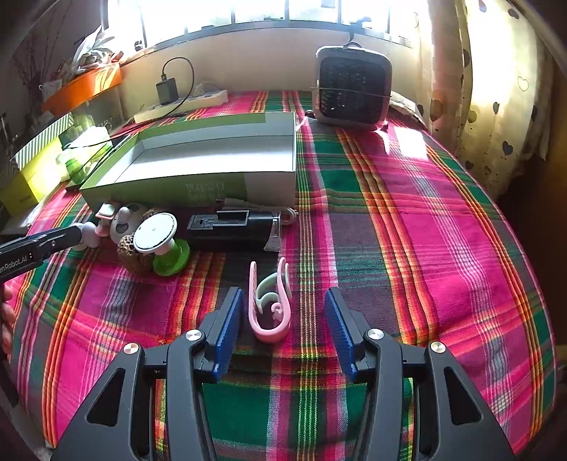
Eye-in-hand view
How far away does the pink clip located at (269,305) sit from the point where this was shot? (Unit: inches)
Approx. 4.7 inches.
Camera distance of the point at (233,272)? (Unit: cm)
Approx. 14.1 centimeters.
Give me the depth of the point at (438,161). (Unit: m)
Approx. 0.248 meters.
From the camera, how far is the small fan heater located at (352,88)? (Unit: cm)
Approx. 24.1 centimeters.
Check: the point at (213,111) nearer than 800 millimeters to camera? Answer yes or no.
Yes.
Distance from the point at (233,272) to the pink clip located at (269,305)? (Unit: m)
Approx. 0.035 meters.
